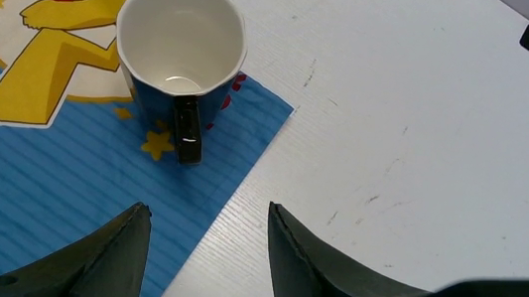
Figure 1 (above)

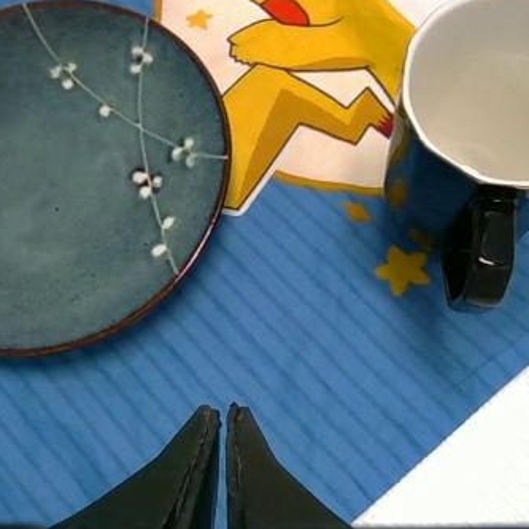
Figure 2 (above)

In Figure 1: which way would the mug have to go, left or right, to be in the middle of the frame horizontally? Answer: Right
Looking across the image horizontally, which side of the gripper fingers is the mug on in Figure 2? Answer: Right
